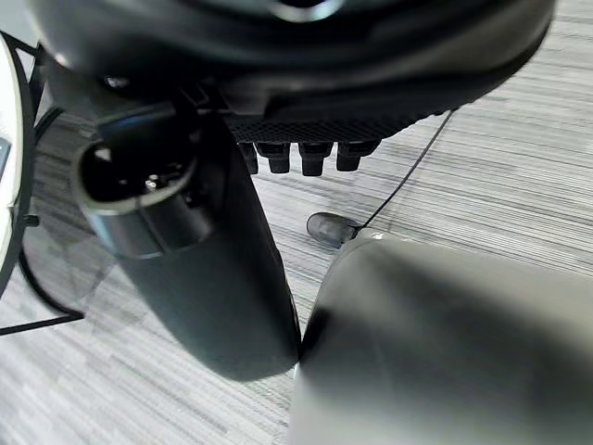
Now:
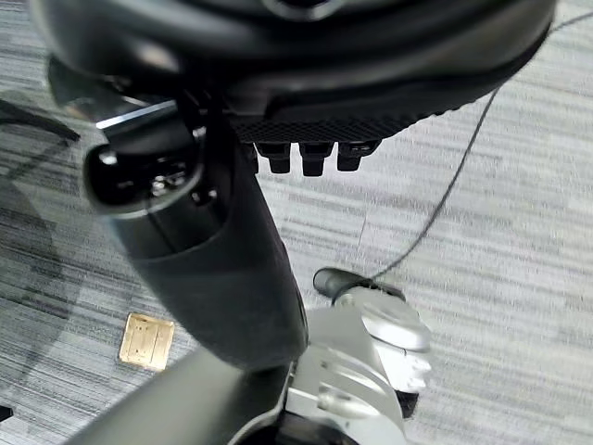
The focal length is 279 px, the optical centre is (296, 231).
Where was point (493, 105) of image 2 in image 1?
hidden
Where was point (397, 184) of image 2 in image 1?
hidden
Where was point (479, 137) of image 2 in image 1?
hidden
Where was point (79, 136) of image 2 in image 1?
hidden
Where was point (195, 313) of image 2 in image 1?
on the gripper
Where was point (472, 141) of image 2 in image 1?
hidden
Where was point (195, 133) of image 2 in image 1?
on the gripper
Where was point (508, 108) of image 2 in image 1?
hidden
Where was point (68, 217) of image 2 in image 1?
hidden
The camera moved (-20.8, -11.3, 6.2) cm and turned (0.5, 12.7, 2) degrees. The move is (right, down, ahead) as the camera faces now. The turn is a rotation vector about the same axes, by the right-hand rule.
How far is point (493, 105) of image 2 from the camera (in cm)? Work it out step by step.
Match in image 1: hidden, so can't triangulate
Depth by eye ≈ 59.8 cm
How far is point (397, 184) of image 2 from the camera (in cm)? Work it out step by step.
Match in image 1: hidden, so can't triangulate
Depth by eye ≈ 60.7 cm
